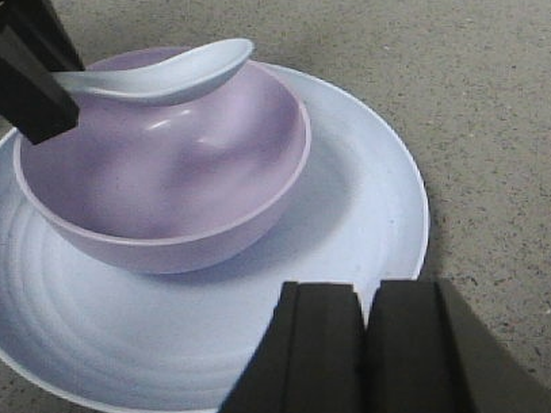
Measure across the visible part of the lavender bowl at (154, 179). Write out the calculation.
Real span ≈ 12.0 cm
Edge pixels: (31, 204), (308, 148)
Span in the image = √((308 − 31)² + (204 − 148)²) = 283 px
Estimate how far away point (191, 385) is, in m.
0.281
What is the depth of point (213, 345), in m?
0.300
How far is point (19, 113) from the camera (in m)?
0.273
